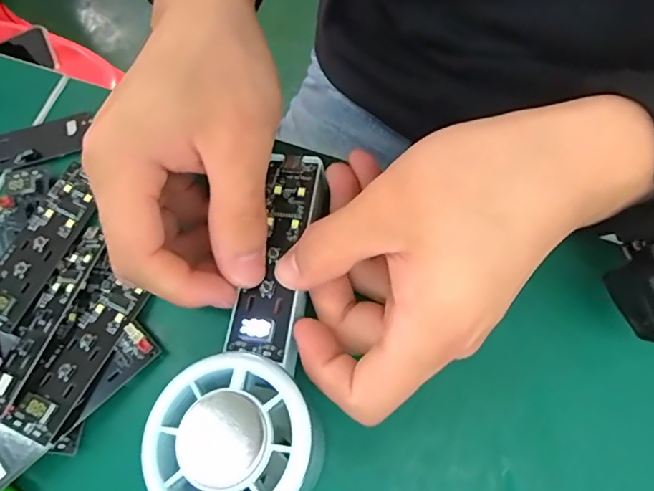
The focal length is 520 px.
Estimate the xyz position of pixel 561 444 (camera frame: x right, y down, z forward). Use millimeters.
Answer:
(99, 83, 221)

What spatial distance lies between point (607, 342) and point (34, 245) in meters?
0.275

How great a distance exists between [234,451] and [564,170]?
14.7 cm

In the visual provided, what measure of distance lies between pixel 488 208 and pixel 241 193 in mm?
92

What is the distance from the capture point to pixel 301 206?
9.05 inches

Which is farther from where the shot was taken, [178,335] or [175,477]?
[178,335]

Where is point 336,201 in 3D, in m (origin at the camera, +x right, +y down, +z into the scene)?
(0.004, -0.020, 0.230)

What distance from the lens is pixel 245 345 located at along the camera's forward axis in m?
0.208

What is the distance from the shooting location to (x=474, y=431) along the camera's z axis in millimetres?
224

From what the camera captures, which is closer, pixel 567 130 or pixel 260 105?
pixel 567 130

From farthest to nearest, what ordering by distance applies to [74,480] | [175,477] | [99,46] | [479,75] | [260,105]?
[99,46] → [479,75] → [74,480] → [260,105] → [175,477]

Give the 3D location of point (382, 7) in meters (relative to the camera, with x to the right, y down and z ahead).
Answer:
(0.038, -0.166, 0.355)

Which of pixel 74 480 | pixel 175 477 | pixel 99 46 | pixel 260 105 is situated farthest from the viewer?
pixel 99 46

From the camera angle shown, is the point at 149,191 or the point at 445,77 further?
the point at 445,77

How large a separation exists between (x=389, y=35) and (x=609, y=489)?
299mm

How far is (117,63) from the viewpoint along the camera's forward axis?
124.7 centimetres

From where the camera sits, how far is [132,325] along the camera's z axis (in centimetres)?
24.5

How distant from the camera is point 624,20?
285 millimetres

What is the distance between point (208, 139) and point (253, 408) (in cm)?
9.9

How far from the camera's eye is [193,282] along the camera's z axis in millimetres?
201

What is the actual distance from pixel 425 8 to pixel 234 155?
0.210 m

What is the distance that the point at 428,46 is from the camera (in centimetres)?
35.5

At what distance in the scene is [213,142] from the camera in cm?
19.4
